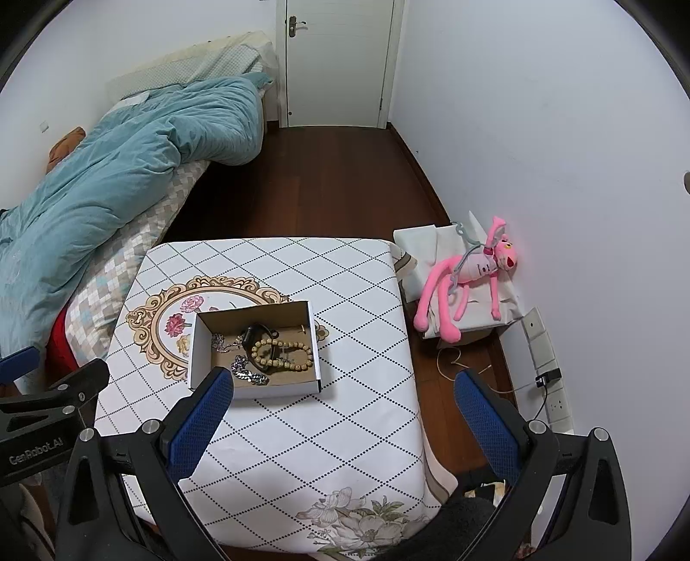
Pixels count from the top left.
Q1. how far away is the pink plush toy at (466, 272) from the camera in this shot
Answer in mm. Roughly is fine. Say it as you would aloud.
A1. Seven hundred eighty-five millimetres.

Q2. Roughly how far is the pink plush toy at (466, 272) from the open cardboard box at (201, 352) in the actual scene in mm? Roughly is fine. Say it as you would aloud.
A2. Seven hundred sixty-one millimetres.

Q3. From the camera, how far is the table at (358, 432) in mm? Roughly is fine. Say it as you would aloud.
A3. Three hundred forty-one millimetres.

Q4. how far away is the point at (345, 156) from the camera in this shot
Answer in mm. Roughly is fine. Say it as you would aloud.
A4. One thousand six hundred forty millimetres.

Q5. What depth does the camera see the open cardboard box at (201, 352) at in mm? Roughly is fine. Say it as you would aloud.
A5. Three hundred forty-seven millimetres.

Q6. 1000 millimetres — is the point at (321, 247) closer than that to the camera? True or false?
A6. True.

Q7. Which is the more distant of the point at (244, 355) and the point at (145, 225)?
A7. The point at (145, 225).

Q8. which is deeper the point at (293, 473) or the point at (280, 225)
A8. The point at (280, 225).

